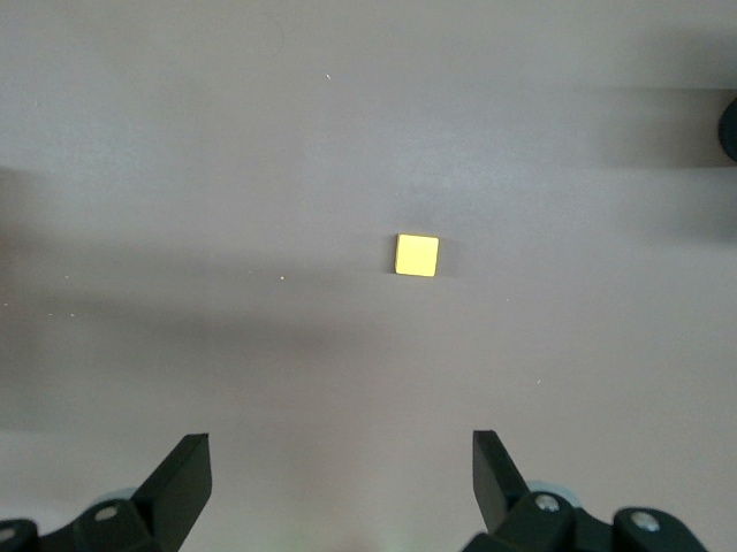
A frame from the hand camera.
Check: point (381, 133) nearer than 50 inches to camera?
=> yes
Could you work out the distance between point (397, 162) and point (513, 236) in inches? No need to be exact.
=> 7 inches
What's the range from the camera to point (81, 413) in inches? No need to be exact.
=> 26 inches
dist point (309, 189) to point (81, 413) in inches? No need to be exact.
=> 19 inches
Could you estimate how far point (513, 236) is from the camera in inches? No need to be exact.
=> 24 inches
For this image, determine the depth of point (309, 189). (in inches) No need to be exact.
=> 24 inches
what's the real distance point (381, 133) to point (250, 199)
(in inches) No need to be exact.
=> 8 inches
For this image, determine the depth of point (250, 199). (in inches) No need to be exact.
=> 24 inches
